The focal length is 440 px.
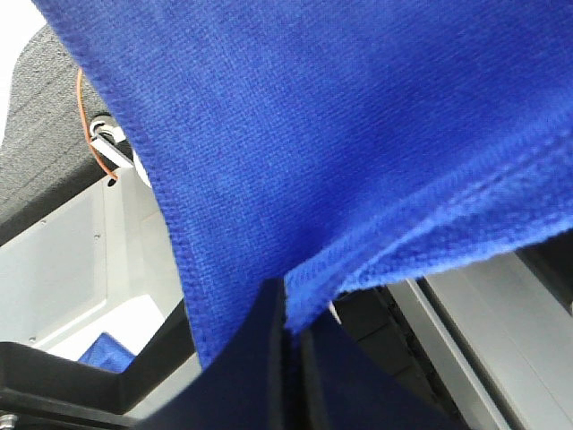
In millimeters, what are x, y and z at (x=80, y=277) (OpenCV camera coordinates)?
(-361, 144, 786)

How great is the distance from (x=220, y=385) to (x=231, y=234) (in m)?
0.062

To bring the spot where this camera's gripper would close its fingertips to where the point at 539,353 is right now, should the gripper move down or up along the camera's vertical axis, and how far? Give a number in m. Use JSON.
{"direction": "down", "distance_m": 0.066}

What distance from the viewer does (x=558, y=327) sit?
276mm

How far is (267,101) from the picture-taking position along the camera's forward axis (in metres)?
0.134

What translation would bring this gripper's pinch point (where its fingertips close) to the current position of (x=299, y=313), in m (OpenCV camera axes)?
(0.003, -0.006, -0.025)

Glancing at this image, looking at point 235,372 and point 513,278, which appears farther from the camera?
point 513,278

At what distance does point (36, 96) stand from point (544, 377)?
950mm

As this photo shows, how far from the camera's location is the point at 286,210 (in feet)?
0.424

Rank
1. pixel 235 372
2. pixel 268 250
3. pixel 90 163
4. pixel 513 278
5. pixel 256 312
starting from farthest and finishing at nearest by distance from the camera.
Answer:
pixel 90 163
pixel 513 278
pixel 268 250
pixel 256 312
pixel 235 372

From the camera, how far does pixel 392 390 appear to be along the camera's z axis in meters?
0.069

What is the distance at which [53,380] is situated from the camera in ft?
0.773

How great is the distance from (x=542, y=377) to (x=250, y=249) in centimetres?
23.7

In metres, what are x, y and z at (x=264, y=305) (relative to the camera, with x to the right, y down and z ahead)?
(-0.005, 0.025, 0.100)

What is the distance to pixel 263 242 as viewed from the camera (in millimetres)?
128

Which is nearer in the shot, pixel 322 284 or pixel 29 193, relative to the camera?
pixel 322 284

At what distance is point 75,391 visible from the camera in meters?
0.245

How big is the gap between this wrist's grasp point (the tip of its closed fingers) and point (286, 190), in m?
0.035

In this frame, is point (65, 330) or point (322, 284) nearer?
point (322, 284)

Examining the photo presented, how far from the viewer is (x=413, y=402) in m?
0.065

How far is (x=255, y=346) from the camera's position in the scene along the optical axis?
0.083 metres

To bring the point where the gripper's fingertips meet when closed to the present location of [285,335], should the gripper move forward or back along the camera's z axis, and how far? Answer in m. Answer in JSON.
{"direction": "back", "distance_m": 0.028}

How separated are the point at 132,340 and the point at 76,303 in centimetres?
11.4

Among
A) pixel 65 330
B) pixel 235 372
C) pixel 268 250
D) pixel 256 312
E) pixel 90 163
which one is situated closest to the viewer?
pixel 235 372

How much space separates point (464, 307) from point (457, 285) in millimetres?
16

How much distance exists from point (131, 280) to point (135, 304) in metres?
0.041

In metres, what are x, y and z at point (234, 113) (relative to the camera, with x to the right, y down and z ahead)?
(-0.015, -0.025, 0.134)
